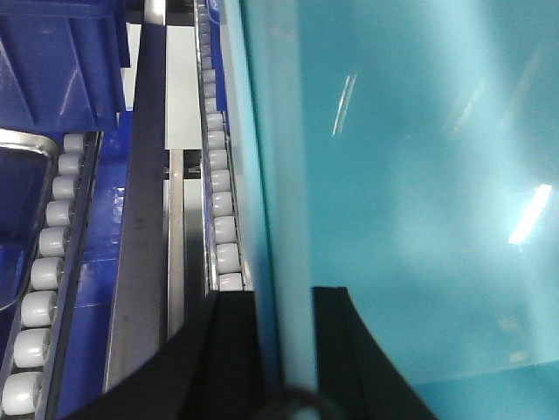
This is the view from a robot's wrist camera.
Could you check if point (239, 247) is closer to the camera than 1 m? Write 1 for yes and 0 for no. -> 1
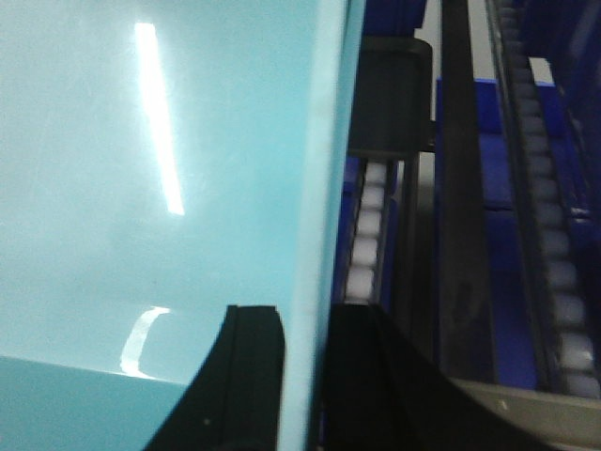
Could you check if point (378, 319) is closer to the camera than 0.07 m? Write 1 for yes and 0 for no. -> 0
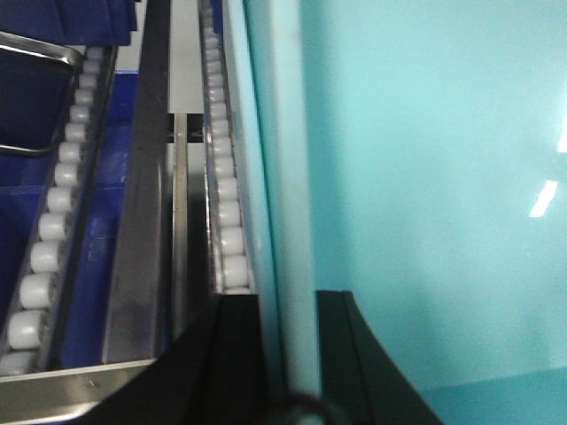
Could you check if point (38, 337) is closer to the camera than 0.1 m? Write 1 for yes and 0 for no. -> 0
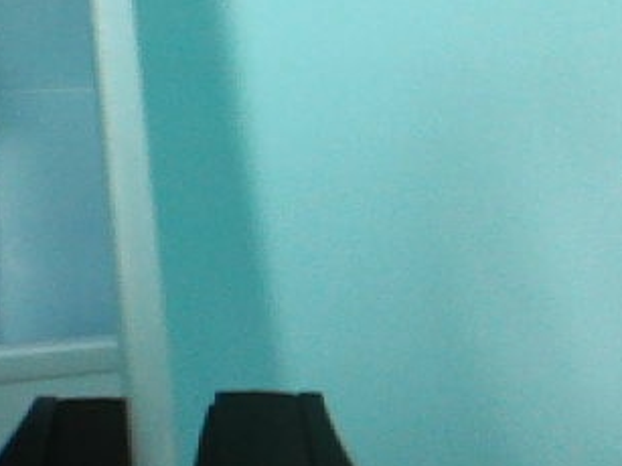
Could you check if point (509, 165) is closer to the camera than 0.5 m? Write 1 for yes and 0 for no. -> 1
